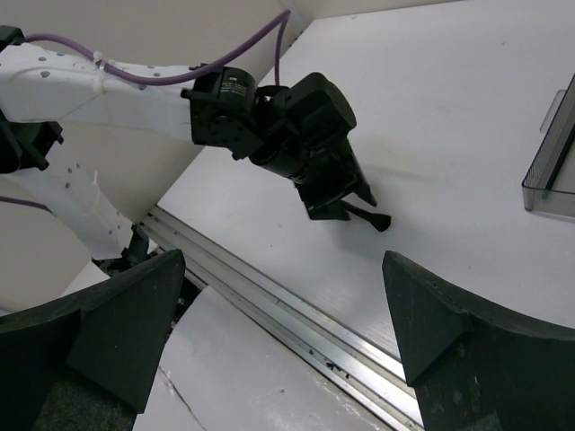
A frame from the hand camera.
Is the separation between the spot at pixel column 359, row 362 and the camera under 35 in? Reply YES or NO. YES.
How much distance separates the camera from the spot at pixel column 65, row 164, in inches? Approx. 16.8 in.
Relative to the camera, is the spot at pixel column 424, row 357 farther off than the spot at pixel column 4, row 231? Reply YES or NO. NO.
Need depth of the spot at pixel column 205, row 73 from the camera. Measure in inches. Approx. 13.6 in.
